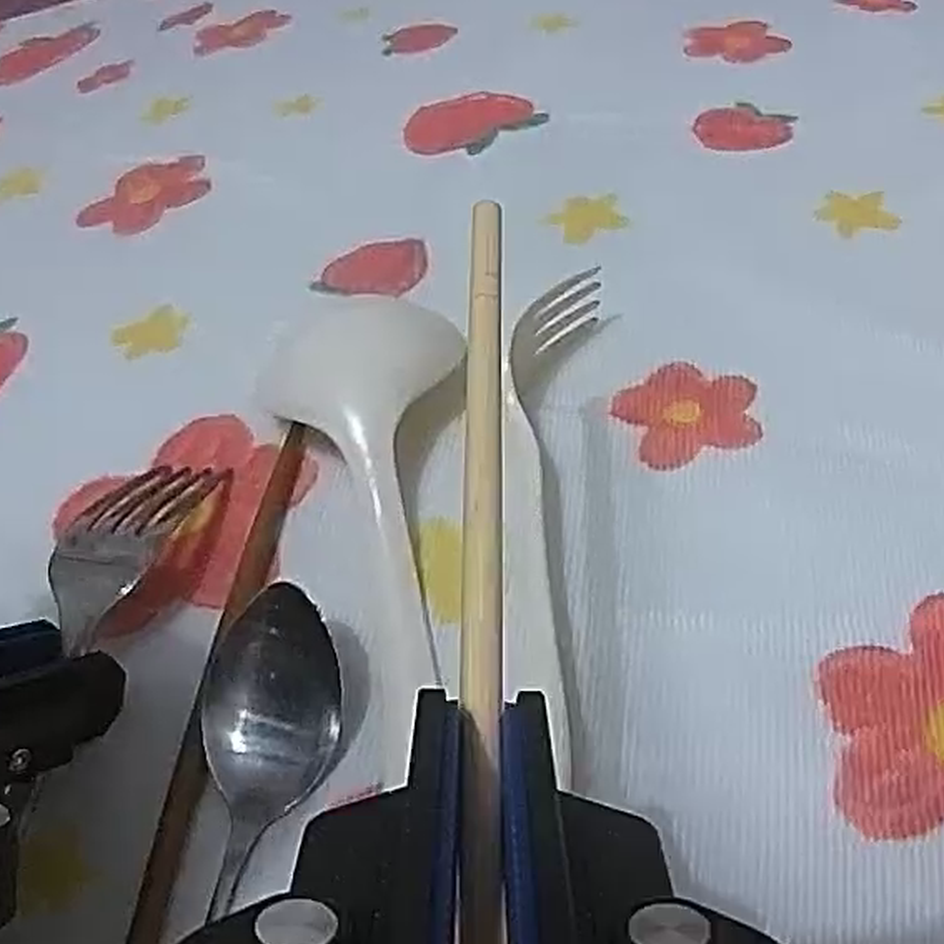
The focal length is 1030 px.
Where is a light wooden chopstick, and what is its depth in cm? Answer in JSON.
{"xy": [480, 595], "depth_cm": 13.5}
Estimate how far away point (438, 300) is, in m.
0.284
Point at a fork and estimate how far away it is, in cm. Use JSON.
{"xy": [119, 533], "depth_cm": 21.8}
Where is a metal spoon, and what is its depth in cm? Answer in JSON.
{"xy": [277, 700], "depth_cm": 18.5}
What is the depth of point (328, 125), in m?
0.383
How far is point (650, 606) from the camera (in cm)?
20.1
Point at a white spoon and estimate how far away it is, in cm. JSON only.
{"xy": [360, 362], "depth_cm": 24.0}
